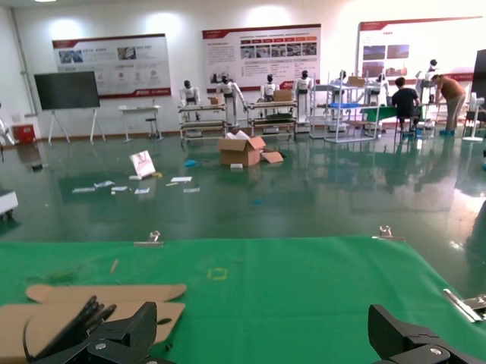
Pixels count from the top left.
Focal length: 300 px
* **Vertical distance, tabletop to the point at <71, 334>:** 8.3cm
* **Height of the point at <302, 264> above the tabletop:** 0.0cm
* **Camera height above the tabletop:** 35.9cm
